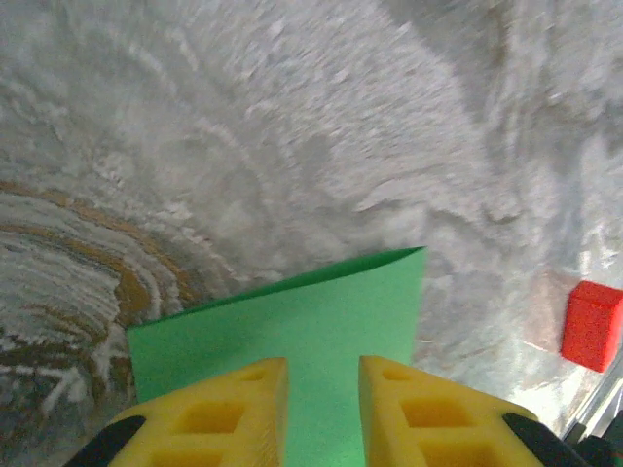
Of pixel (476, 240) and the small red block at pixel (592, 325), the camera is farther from the small red block at pixel (592, 325).
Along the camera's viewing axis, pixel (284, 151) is 99 mm out.
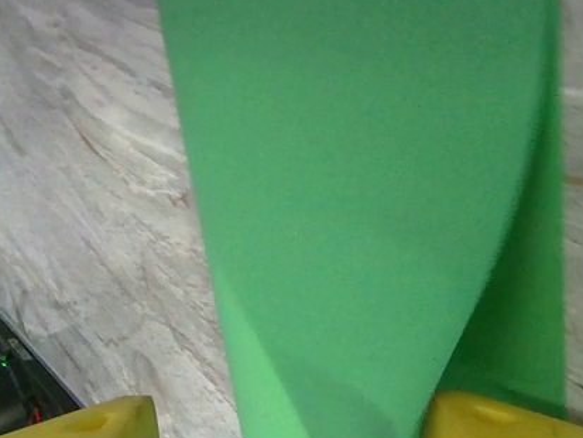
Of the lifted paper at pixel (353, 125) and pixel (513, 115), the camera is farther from the lifted paper at pixel (353, 125).
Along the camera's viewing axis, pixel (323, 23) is 102 mm out.
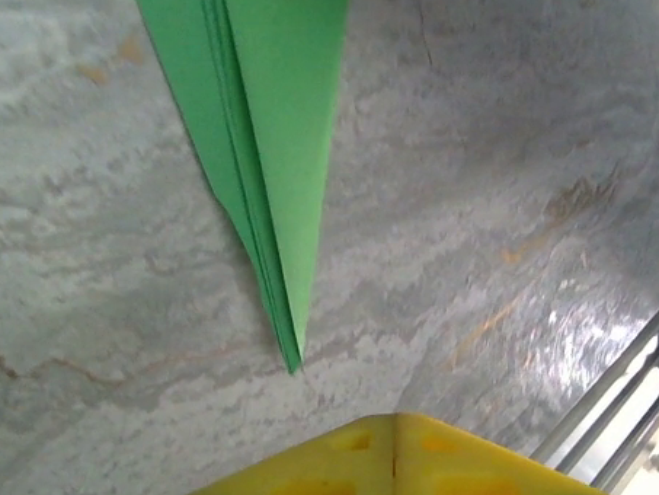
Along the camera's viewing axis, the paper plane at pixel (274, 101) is 120 mm out.
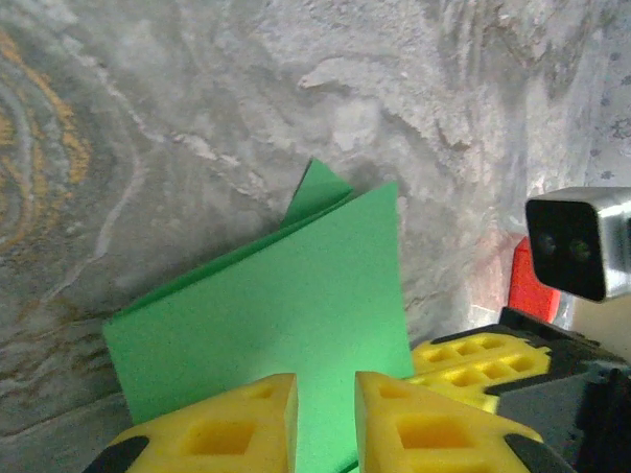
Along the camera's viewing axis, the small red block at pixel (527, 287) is 304 mm out.
